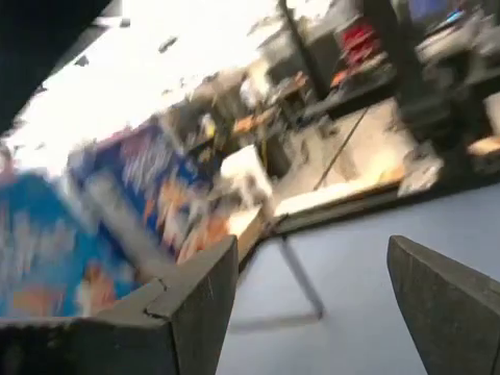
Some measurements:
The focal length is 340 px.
According to the camera on the gripper, do we move up or down to point at the blue cereal box located at column 33, row 269?
down

how far do the fingers have to go forward to get to the blue cereal box located at column 33, row 269
54 mm

Looking at the image, how far left or right of the fingertips is the blue cereal box located at column 33, row 269?
142 mm to the left

